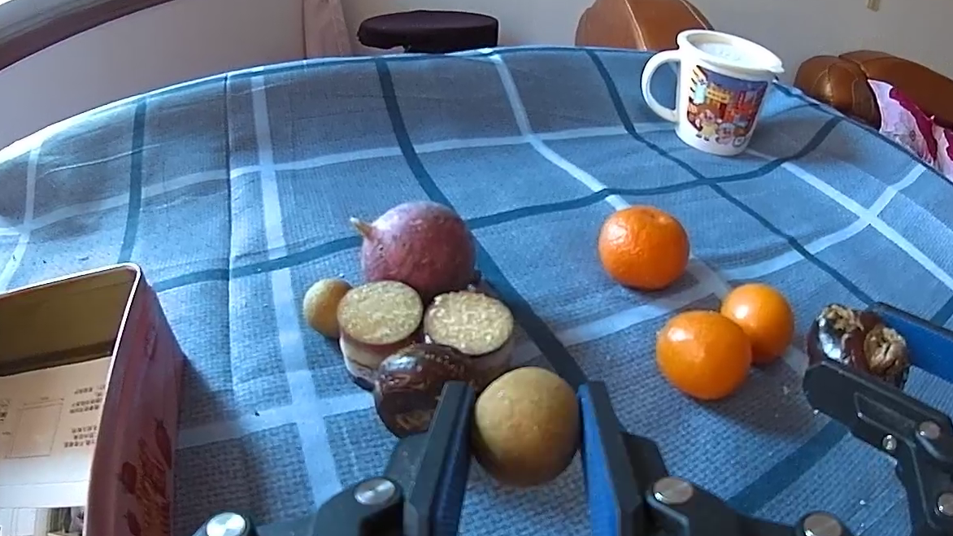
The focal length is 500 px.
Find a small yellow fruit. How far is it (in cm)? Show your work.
Pixel: (324, 296)
Edges: (318, 331), (330, 278)
Size in the image = √((330 − 318)² + (331 − 278)²) = 54 px
Real size ≈ 2.3 cm
Distance = focal length × real size ÷ size in the image = 500 × 2.3 ÷ 54 = 21.3 cm
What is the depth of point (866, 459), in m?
0.166
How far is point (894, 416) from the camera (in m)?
0.111
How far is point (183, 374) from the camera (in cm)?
17.7
